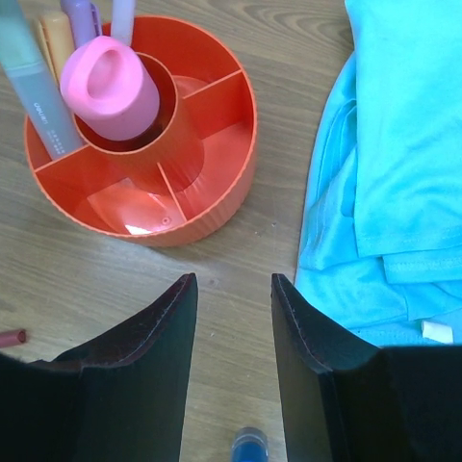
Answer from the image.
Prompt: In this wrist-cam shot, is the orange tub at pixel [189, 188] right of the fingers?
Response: No

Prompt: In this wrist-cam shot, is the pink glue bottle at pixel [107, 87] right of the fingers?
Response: No

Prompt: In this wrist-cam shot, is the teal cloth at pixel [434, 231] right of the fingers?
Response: Yes

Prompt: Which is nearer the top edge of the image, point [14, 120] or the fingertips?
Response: Point [14, 120]

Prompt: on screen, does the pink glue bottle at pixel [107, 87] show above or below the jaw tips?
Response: Above

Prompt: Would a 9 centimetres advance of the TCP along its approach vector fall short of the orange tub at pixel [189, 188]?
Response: Yes

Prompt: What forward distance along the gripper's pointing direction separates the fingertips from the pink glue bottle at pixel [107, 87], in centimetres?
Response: Approx. 8.6 centimetres

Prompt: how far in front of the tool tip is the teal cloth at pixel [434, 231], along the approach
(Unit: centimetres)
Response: Approx. 10.9 centimetres

